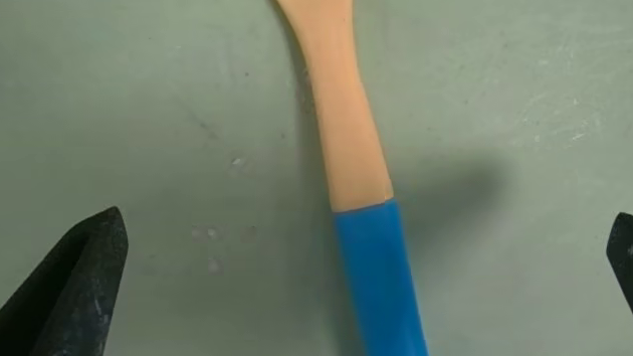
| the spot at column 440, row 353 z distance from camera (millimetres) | 164 |
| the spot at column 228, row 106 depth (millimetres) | 149 |
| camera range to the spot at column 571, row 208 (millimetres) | 157 |
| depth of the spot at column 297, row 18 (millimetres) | 140 |
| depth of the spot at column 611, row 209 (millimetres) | 158 |
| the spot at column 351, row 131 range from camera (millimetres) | 141 |
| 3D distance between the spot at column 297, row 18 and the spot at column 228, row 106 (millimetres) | 25 |
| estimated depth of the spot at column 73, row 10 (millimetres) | 144 |
